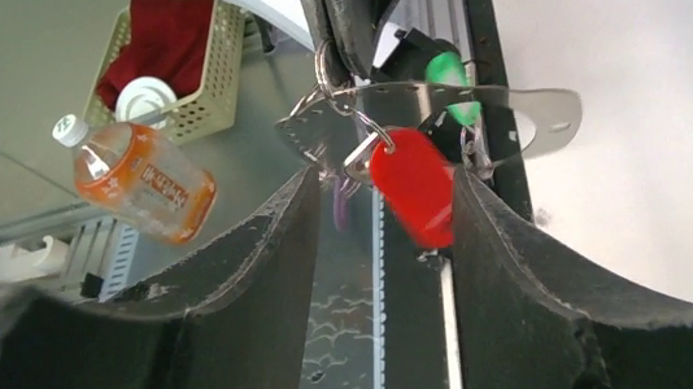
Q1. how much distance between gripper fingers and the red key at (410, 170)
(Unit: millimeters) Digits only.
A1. 13

